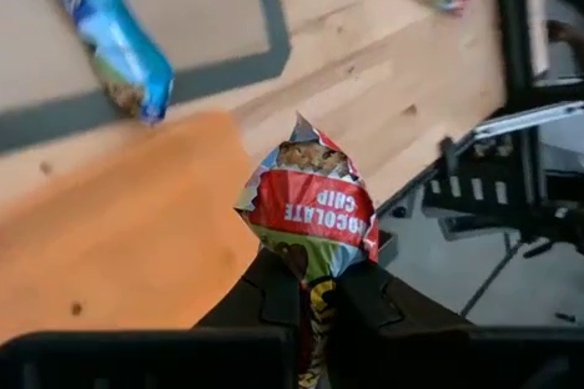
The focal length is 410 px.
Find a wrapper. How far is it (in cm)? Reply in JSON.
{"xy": [129, 60], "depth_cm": 27.1}
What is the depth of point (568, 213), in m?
0.707
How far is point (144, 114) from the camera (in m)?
0.278
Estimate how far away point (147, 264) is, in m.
0.314
